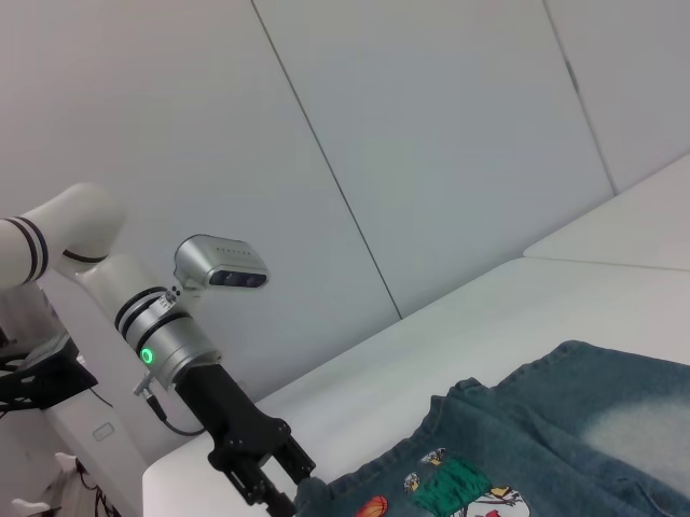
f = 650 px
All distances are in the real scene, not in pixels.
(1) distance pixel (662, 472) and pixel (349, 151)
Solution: approx. 0.572 m
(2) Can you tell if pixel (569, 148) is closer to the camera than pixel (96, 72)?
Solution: no
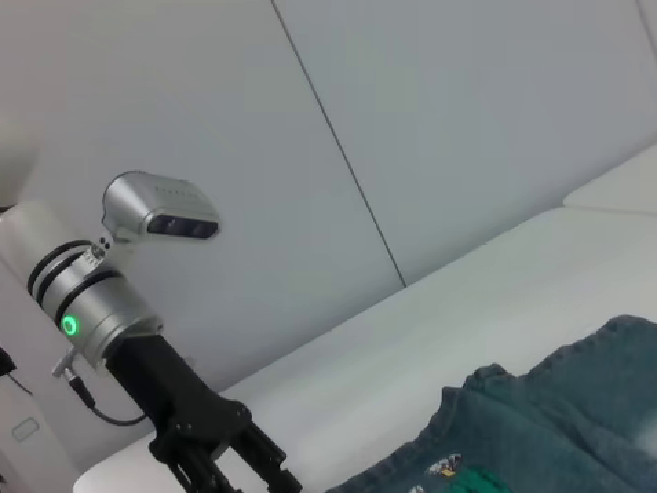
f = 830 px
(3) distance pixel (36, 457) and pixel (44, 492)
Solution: approx. 0.069 m
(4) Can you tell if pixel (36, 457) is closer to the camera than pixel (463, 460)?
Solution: no
